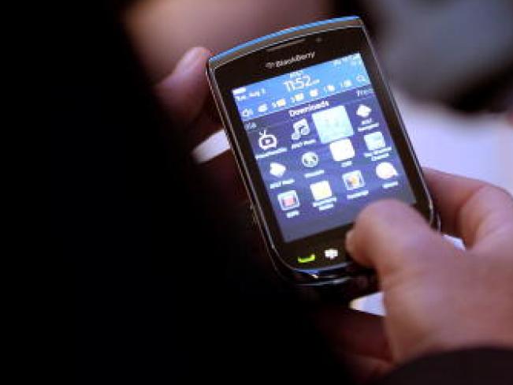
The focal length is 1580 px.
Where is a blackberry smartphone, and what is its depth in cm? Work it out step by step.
Position in the image: (314, 146)
Edge pixels: (290, 28), (351, 297)
Span in pixels = sqrt((351 - 290)**2 + (297 - 28)**2) = 276 px
Real span ~ 10.3 cm
Depth = focal length * real span / span in pixels = 1580 * 10.3 / 276 = 59.0 cm
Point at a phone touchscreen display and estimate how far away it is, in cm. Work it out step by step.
Position in the image: (320, 146)
Edge pixels: (293, 71), (349, 222)
Span in pixels = sqrt((349 - 293)**2 + (222 - 71)**2) = 161 px
Real span ~ 6.1 cm
Depth = focal length * real span / span in pixels = 1580 * 6.1 / 161 = 59.9 cm
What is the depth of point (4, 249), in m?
0.44
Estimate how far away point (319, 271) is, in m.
0.58
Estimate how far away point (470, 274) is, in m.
0.52
